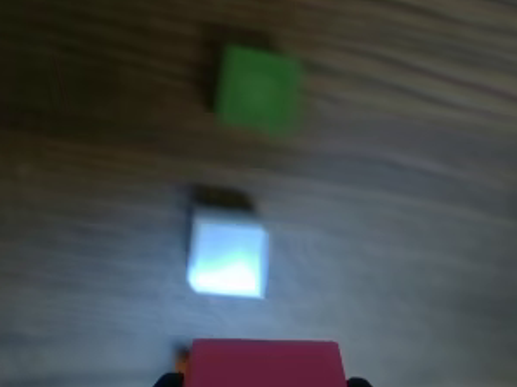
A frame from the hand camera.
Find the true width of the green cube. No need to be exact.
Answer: 3 cm
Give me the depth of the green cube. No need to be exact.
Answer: 19 cm
